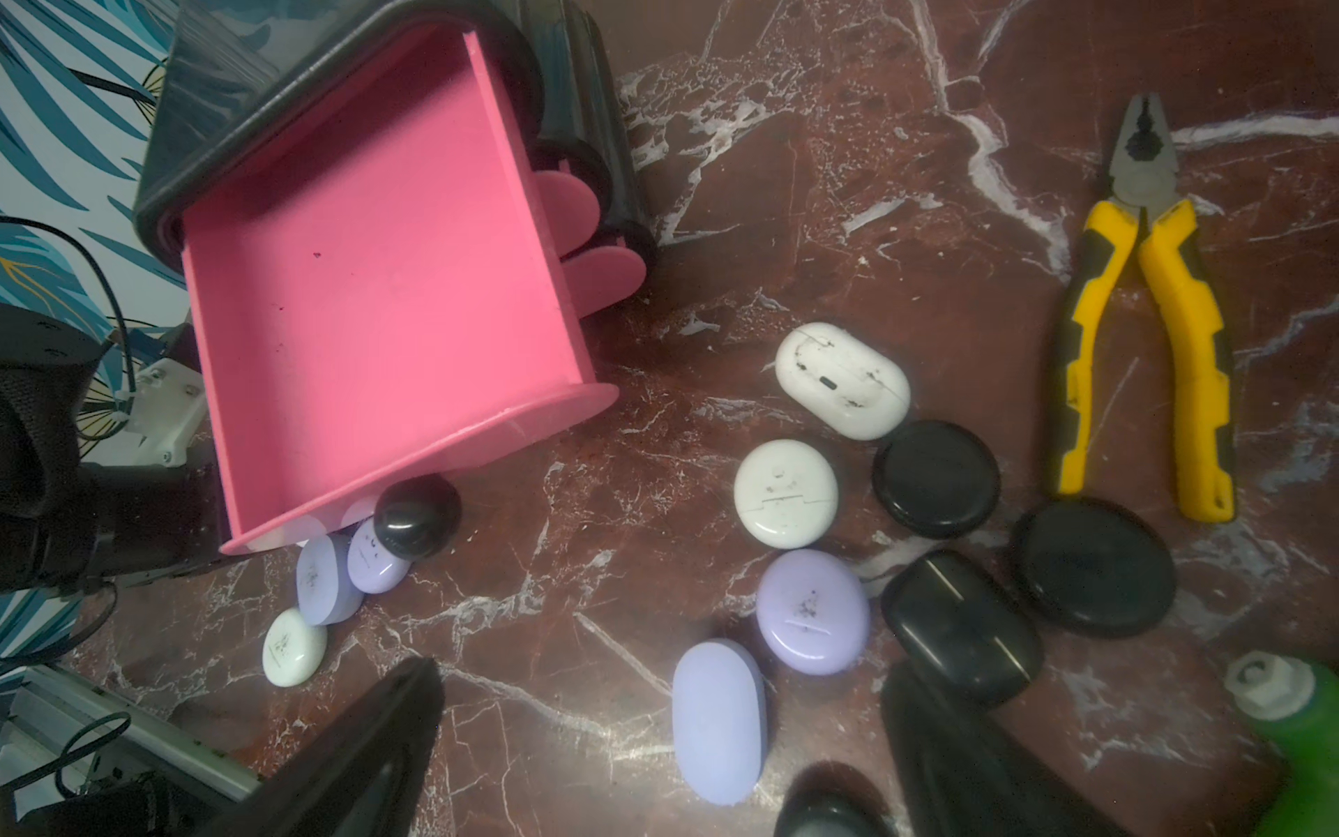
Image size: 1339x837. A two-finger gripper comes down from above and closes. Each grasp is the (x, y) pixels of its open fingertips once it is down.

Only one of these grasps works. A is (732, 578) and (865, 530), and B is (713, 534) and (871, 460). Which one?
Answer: A

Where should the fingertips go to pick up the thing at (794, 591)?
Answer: [[731, 575], [870, 534]]

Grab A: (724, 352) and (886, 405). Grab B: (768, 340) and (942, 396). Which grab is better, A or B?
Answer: B

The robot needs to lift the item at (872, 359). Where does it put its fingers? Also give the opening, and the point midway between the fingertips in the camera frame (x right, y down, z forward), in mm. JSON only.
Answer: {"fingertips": [[861, 505], [975, 423]], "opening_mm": 62, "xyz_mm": [122, 23, 221]}

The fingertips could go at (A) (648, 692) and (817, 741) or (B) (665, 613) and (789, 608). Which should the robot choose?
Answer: A

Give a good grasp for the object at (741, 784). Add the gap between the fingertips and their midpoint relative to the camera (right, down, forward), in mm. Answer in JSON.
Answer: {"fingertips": [[667, 702], [794, 715]], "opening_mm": 62, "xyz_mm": [34, 132, 225]}

